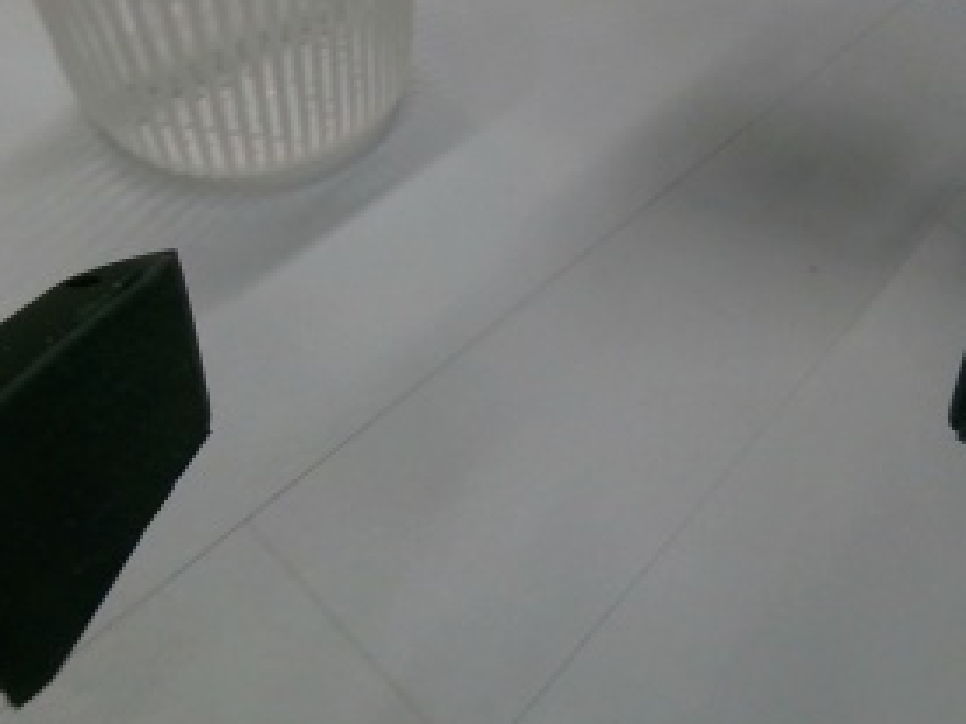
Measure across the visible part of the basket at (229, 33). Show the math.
True size ≈ 11.4 cm
Edges: (57, 54), (407, 54)
Apparent size = 407 − 57 = 350 px
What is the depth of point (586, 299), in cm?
28.3
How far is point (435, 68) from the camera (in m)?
0.332
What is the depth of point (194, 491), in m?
0.219
